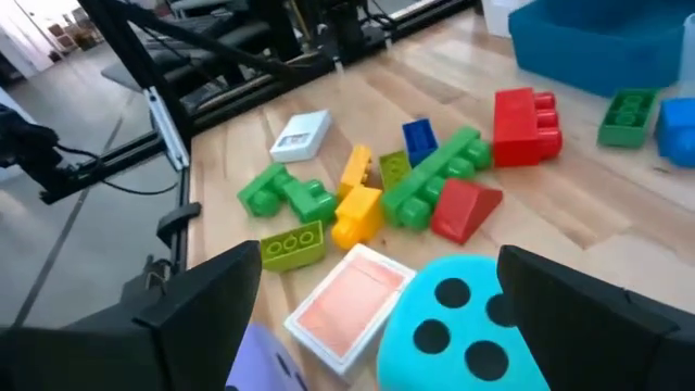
If you rotated the image a half turn, which side of the green brick @ (293, 249) would the blue brick @ (420, 141) be on, left or right? Answer in JSON.
=> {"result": "left"}
If the image is read out row by row starting from the top, is the green brick @ (293, 249) reached after the die @ (452, 349)? Answer in JSON.
=> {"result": "no"}
Should the gripper head right in the camera's view if it wants to get sideways closer to the blue brick @ (420, 141)? Answer in JSON.
=> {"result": "yes"}
To get the die @ (452, 349) sharp after focusing on the blue brick @ (420, 141), would the focus have to move closer in? Answer in JSON.
=> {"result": "yes"}
Suppose you list the objects from nearest to farthest relative to the camera. Is the green brick @ (293, 249) listed later than the die @ (452, 349)? Answer in JSON.
=> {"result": "yes"}
In standard pixel coordinates, does the die @ (452, 349) have a smaller x-coordinate than the green brick @ (293, 249)? Answer in JSON.
=> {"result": "no"}
